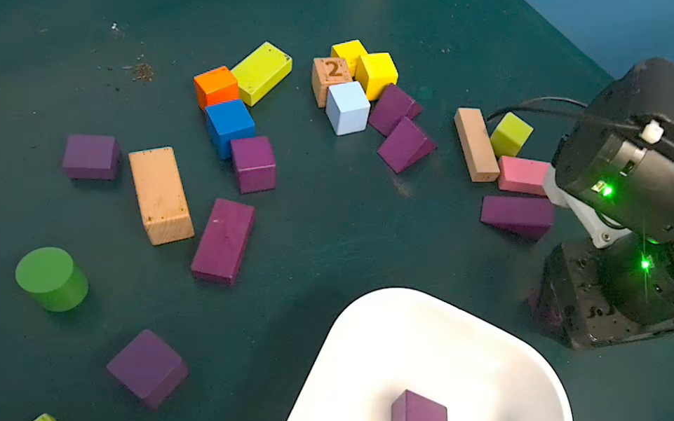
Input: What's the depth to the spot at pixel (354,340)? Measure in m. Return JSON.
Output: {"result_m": 0.313}
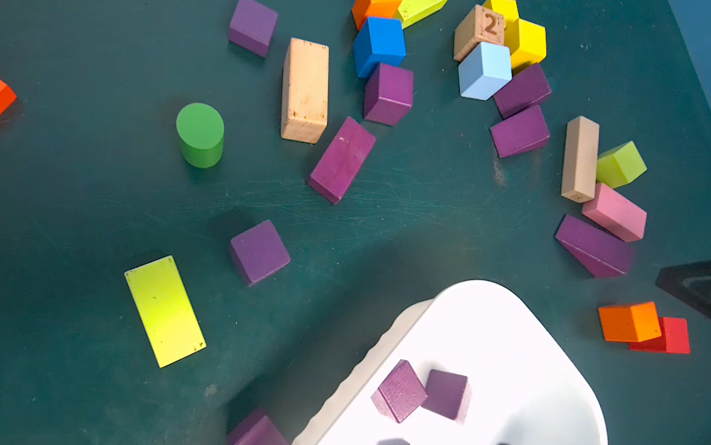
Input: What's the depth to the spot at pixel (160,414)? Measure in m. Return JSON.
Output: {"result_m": 0.201}
